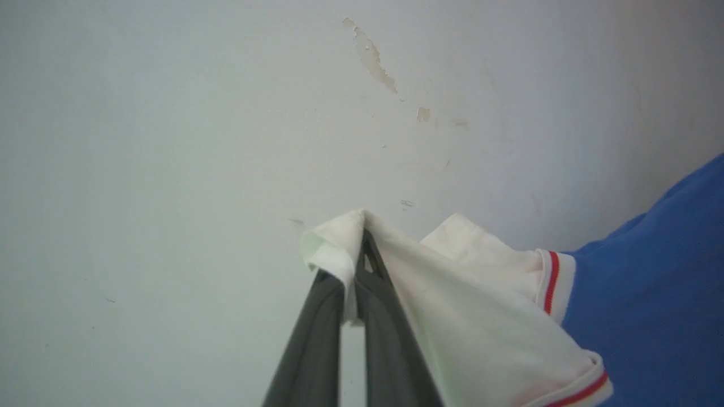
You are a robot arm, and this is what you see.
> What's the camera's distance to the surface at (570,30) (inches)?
Looks like 12.1in.
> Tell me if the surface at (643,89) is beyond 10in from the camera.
Yes.
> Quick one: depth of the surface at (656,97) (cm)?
I'd estimate 33.1cm.
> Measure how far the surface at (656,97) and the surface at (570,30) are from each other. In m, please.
Around 0.149m, point to point.
